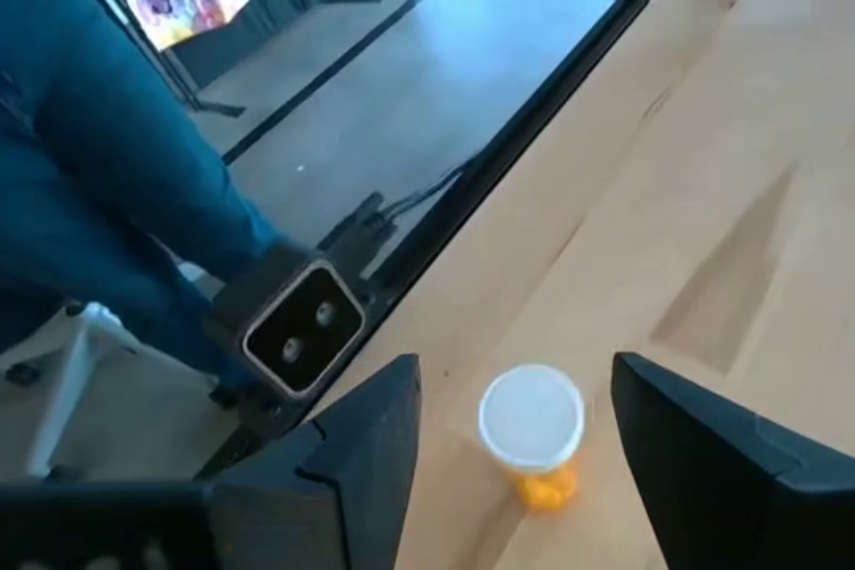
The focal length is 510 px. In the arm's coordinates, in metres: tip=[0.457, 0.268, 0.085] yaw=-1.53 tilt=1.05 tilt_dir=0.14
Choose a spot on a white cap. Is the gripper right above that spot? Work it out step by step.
White cap: pixel (532, 415)
Going straight down, the gripper lands at: (536, 422)
Gap right in the picture: about -0.001 m
Gap up in the picture: about 0.002 m
Picture right, in the arm's axes = (cos(yaw), sin(yaw)) = (cos(-1.53), sin(-1.53)) = (0.041, -0.999)
Picture up, in the arm's axes = (-sin(yaw), cos(yaw)) = (0.999, 0.041)
Move = gap right * picture right + gap up * picture up = -0.001 * (0.041, -0.999) + 0.002 * (0.999, 0.041) = (0.002, 0.001) m
Target = tip + move = (0.457, 0.268) + (0.002, 0.001) = (0.459, 0.269) m
Length of the move = sqrt(0.002^2 + 0.001^2) = 0.002 m
Lined up (within 0.02 m)? 0.002 < 0.02, so yes
